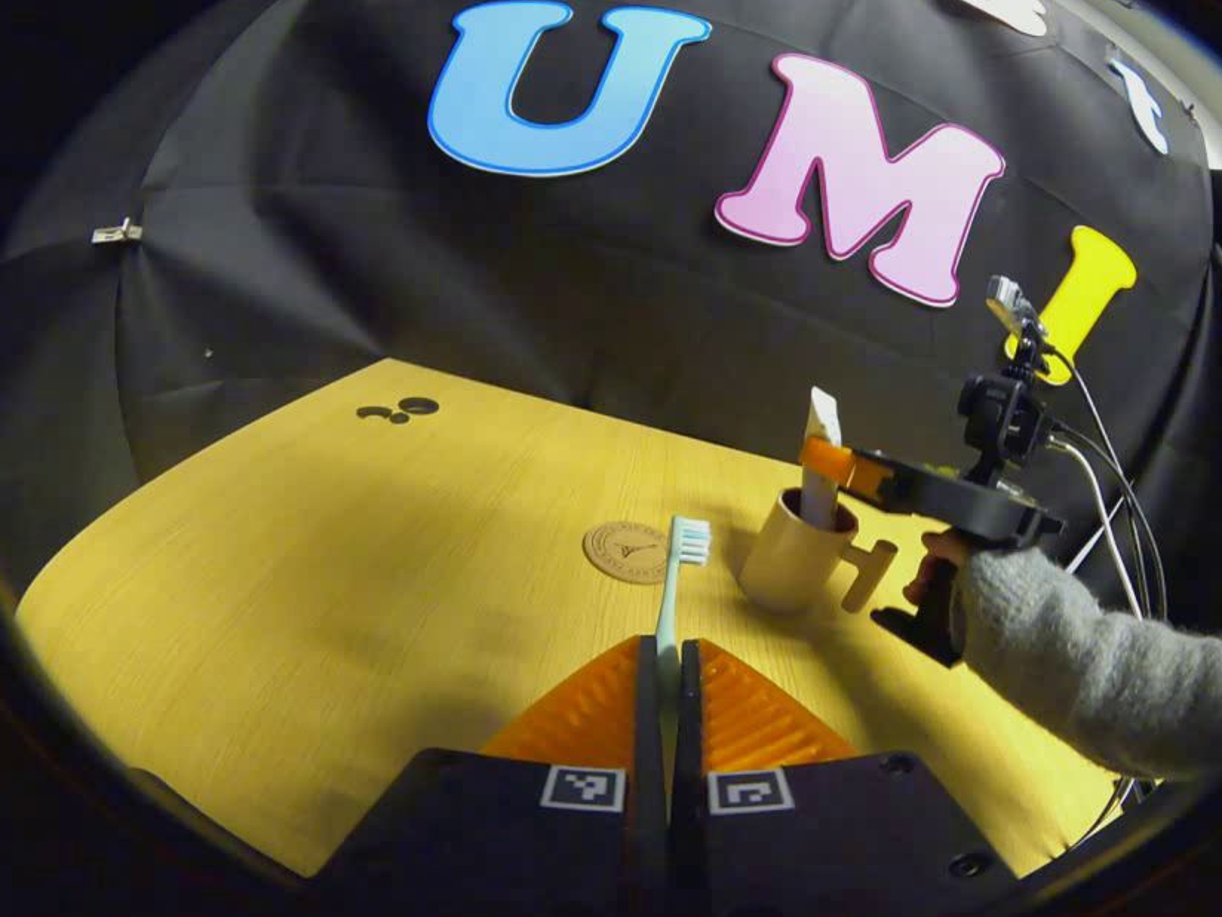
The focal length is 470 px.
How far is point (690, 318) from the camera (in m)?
0.585
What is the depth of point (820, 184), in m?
0.476
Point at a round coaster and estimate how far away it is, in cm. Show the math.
Location: (626, 546)
Edge pixels: (583, 539), (666, 560)
Size in the image = √((666 − 583)² + (560 − 539)²) = 86 px
Physical size ≈ 7.7 cm
Depth = focal length × physical size ÷ size in the image = 470 × 7.7 ÷ 86 = 42.1 cm
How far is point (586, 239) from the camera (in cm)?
52.2
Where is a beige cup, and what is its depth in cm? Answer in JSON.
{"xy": [791, 561], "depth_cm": 36.5}
